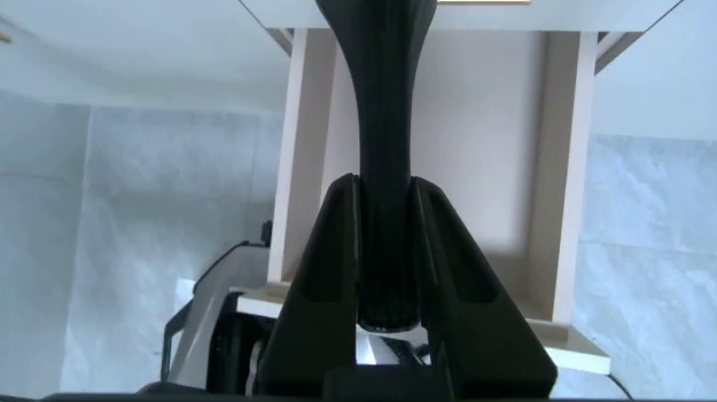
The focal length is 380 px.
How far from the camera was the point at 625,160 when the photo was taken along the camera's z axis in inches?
33.02

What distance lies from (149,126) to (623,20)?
1.176 m

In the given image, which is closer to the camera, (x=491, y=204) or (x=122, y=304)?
(x=491, y=204)

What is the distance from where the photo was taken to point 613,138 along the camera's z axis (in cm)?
84.4

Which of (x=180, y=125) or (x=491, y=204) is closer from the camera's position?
(x=491, y=204)

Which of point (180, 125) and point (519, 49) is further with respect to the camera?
point (180, 125)

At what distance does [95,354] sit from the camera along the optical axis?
1199 millimetres

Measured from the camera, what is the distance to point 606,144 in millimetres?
849

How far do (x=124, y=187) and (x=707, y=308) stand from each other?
1556 millimetres

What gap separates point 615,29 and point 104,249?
4.496ft

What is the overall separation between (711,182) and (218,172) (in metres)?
1.200

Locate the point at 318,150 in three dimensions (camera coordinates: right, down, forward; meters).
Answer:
(-0.060, -0.075, 0.558)

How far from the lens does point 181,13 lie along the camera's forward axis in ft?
1.228

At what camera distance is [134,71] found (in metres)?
0.619

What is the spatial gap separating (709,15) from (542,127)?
0.219 metres

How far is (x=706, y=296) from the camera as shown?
830mm

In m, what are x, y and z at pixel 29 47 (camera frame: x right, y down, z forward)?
(-0.482, -0.226, 0.537)

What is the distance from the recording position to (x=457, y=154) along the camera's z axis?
0.567 m

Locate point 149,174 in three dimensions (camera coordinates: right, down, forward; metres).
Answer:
(-0.635, -0.080, 1.125)

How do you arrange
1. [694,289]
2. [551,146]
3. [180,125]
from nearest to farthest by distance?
1. [551,146]
2. [694,289]
3. [180,125]

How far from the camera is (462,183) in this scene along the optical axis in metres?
0.563

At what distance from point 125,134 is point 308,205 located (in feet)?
2.997

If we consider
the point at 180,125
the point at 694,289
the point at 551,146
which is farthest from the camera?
the point at 180,125
